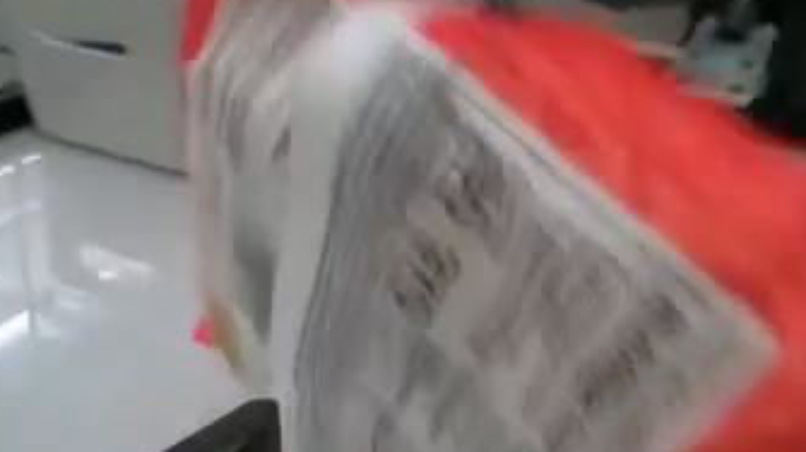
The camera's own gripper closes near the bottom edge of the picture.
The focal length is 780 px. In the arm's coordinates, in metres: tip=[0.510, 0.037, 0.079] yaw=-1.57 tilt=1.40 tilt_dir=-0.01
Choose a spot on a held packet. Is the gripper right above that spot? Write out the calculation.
Held packet: at (528, 301)
Spot straight below the gripper: (484, 443)
Offset right in the image ~ 0.000 m
Offset up in the image ~ -0.014 m, after correcting for the viewing angle (in raw pixels, the point is above the landing spot)
Image right, in the arm's axes = (cos(yaw), sin(yaw)) = (cos(-1.57), sin(-1.57)) = (0.001, -1.000)
Image up, in the arm's axes = (-sin(yaw), cos(yaw)) = (1.000, 0.001)
Move = offset right * image right + offset up * image up = 0.000 * (0.001, -1.000) + (-0.014) * (1.000, 0.001) = (-0.014, 0.000) m
Target = tip + move = (0.510, 0.037) + (-0.014, 0.000) = (0.496, 0.037) m
Distance to move = sqrt((-0.014)**2 + 0.000**2) = 0.014 m
Lined up (within 0.02 m)? 0.014 < 0.02, so yes
